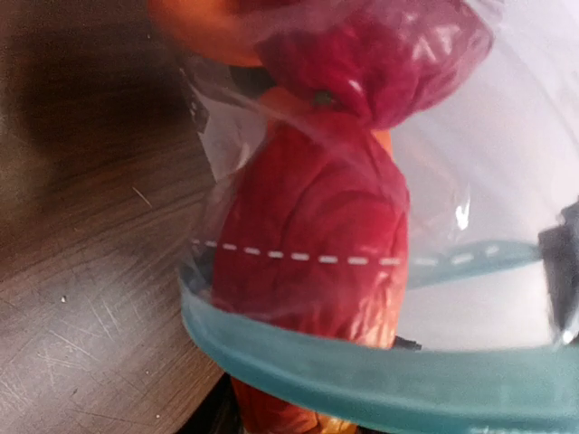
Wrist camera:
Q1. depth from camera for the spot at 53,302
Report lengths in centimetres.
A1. 11.9

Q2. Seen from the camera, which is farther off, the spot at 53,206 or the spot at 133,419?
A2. spot at 133,419

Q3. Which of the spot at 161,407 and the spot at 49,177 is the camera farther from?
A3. spot at 161,407

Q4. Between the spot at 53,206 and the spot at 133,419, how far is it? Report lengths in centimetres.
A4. 15.1

